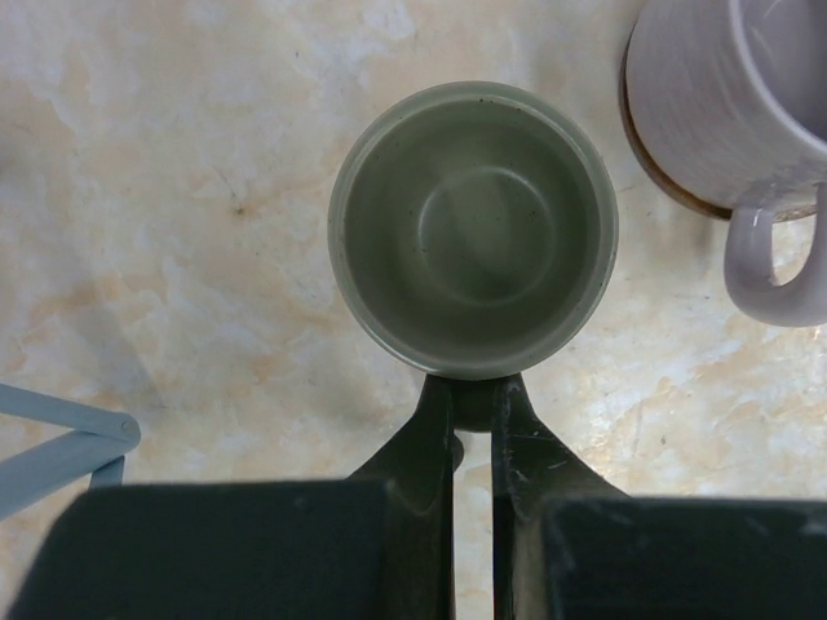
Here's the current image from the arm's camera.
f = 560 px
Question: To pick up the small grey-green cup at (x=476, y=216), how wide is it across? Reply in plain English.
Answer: From the image, the width of the small grey-green cup at (x=476, y=216) is estimated at 6.5 cm.

